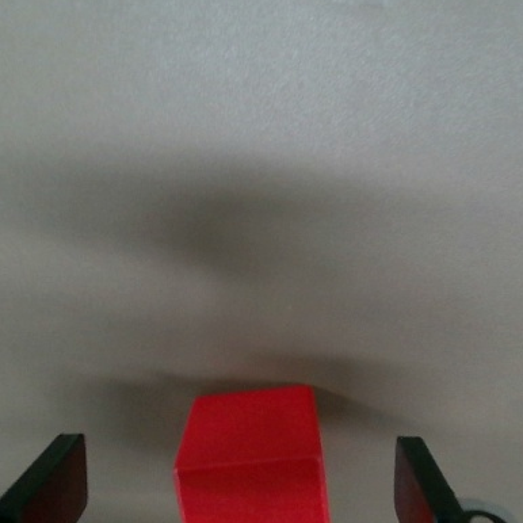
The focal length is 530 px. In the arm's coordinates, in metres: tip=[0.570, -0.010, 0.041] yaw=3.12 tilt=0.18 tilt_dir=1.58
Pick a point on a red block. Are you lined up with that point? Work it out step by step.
Red block: pixel (248, 466)
Spot straight below the gripper: (249, 369)
Error right in the image ≈ 0.002 m
Error up in the image ≈ -0.008 m
Image right, in the arm's axes = (cos(yaw), sin(yaw)) = (cos(3.12), sin(3.12)) = (-1.000, 0.022)
Image up, in the arm's axes = (-sin(yaw), cos(yaw)) = (-0.022, -1.000)
Move = error right · image right + error up · image up = 0.002 · (-1.000, 0.022) + (-0.008) · (-0.022, -1.000) = (-0.002, 0.008) m
Target = tip + move = (0.570, -0.010) + (-0.002, 0.008) = (0.568, -0.002) m
Length of the move = √((-0.002)² + 0.008²) = 0.008 m
Lined up (within 0.02 m)? 0.008 < 0.02, so yes
